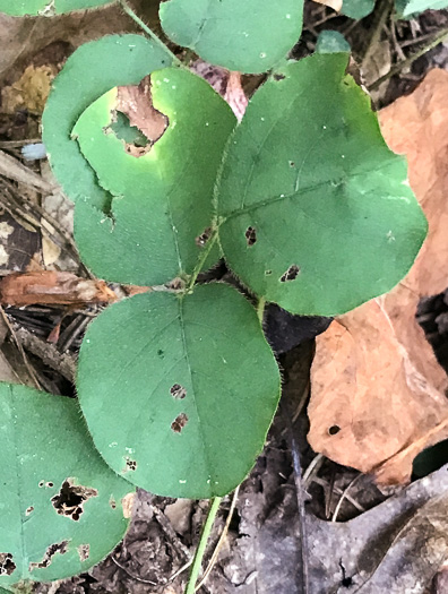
1. How far is the thin dry stick at pixel 220,541 from where the picture was taken? Report lengths in centimeters. Digits only.
27.4
2. How far is it from the green leaf at pixel 316,195 over to the green plant stem at pixel 203,259? Report lengths in centimeters. Digits only.
3.2
3. Which one is farther, camera-wise: the spot at 343,385 or the green plant stem at pixel 203,259?
spot at 343,385
4. Let me know the depth of the spot at 242,316. Report lengths in centimeters. Digits only.
22.4
5. nearer the camera? the spot at 402,364 or the spot at 114,50
spot at 114,50
6. Give the depth of the green leaf at pixel 316,195 relative to the camera. Report lengths in centimeters. Digits only.
21.3
